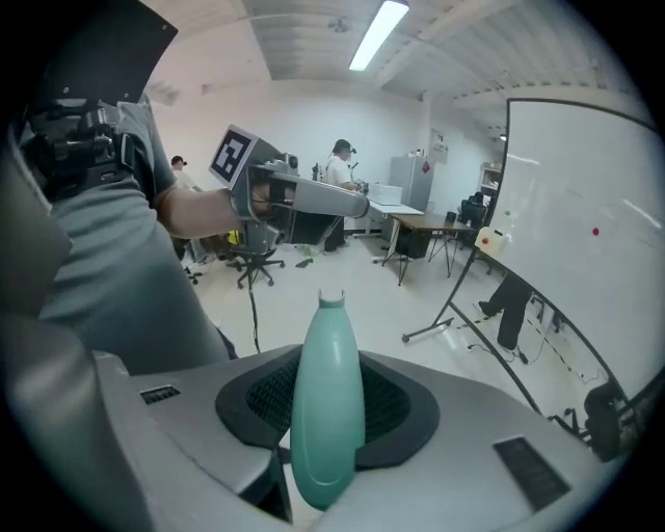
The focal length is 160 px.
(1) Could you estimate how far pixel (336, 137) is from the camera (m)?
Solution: 2.191
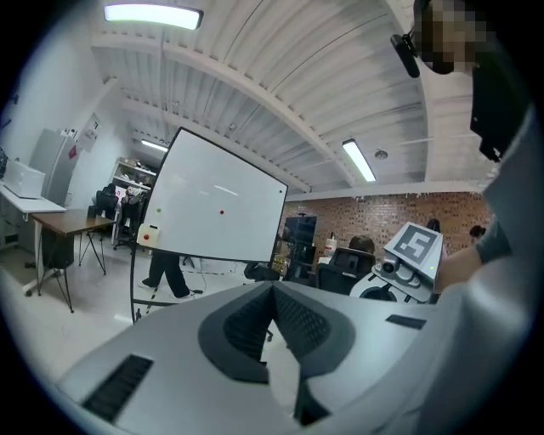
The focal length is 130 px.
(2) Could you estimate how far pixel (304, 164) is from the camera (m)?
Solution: 3.235
